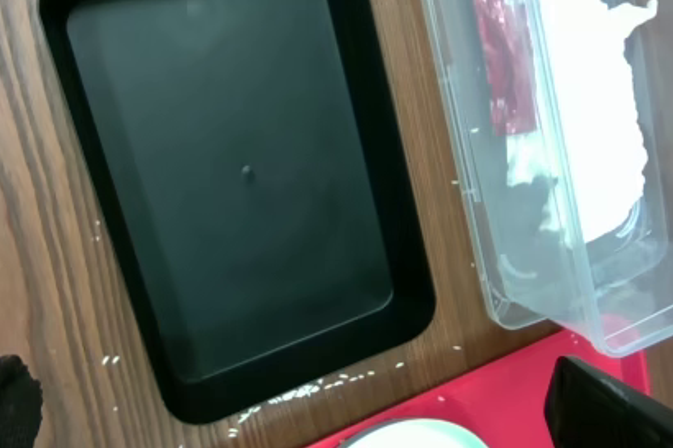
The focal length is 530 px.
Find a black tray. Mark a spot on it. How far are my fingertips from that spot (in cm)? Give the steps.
Where the fingertips would meet: at (287, 385), depth ≈ 9.5 cm
Black tray: at (210, 33), depth ≈ 34.0 cm
Forward = object depth − fingertip depth = 34.0 − 9.5 = 24.5 cm
Right of the fingertips ≈ -5.1 cm
Down from the fingertips ≈ -13.8 cm
Distance = √(forward² + right² + down²) = √(24.5² + (-5.1)² + (-13.8)²) = 28.6 cm
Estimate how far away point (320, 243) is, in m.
0.374
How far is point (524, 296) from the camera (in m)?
0.413
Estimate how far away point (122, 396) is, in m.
0.339
